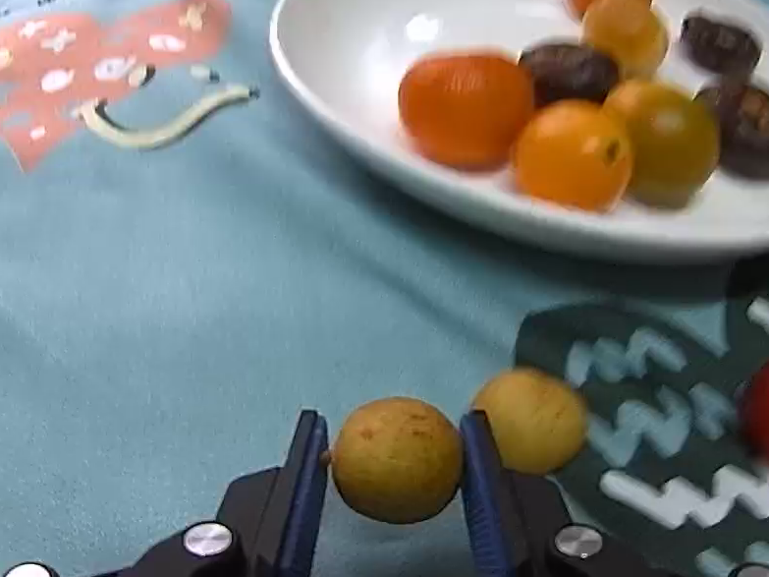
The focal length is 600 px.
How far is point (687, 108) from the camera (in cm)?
17.1
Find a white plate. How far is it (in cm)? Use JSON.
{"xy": [387, 1], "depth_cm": 27.8}
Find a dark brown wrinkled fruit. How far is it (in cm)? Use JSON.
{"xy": [567, 73], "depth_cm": 20.7}
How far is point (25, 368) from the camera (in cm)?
14.9
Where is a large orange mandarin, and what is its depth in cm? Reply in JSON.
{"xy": [468, 108], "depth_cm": 17.9}
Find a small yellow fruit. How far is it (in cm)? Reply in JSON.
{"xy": [398, 449], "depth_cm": 10.8}
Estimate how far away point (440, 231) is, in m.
0.184
